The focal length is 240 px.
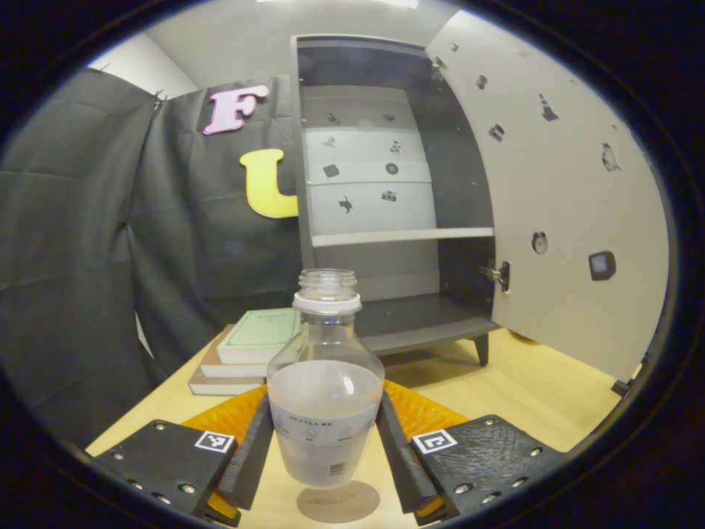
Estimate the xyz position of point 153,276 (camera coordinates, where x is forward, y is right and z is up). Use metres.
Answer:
(0.673, -0.772, -0.051)

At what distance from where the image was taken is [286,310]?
0.675m

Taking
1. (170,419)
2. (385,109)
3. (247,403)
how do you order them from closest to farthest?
1. (247,403)
2. (170,419)
3. (385,109)

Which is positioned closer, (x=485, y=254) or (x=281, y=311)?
(x=485, y=254)

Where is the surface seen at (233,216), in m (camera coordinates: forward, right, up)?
(0.755, -0.427, 0.202)

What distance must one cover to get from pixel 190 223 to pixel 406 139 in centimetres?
84.7

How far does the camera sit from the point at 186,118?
0.705 meters

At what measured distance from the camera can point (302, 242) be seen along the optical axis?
0.331 metres

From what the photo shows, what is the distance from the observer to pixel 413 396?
11.2 centimetres

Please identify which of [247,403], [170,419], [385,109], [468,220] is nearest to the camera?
[247,403]

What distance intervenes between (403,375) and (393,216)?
486mm

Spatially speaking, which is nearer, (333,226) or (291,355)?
(291,355)

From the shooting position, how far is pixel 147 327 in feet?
2.172

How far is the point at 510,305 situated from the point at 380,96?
829 mm

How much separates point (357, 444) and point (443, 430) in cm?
5.5

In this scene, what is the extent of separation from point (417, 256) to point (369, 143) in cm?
42.1

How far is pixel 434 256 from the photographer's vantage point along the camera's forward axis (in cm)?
67.9

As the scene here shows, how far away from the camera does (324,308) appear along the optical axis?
0.341 feet

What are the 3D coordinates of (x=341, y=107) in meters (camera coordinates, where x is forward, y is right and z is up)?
(0.627, -0.015, 0.600)

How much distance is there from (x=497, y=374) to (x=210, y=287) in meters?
0.951

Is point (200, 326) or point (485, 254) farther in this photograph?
point (200, 326)

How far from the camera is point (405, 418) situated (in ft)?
0.296

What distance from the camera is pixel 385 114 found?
644 millimetres
